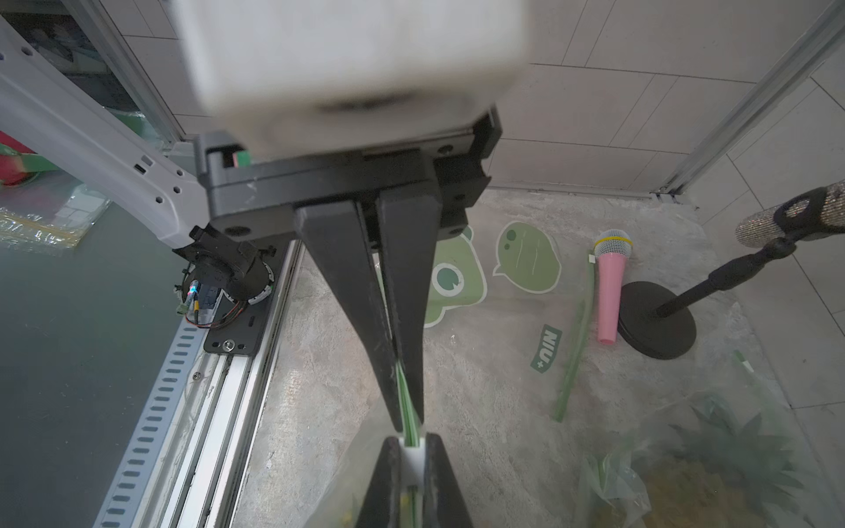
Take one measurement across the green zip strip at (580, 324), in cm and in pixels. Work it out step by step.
True size ~ 24.2 cm
Edges: (559, 422), (594, 264)
Apparent size = sqrt((594 - 559)**2 + (422 - 264)**2) = 162 px
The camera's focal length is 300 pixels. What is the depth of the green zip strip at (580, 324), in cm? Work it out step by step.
Depth = focal length * true size / apparent size = 300 * 24.2 / 162 = 44.8 cm
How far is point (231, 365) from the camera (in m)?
0.407
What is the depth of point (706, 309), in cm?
47.2
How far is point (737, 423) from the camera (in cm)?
32.6
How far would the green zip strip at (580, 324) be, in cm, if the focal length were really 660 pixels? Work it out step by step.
Depth = focal length * true size / apparent size = 660 * 24.2 / 162 = 98.6 cm
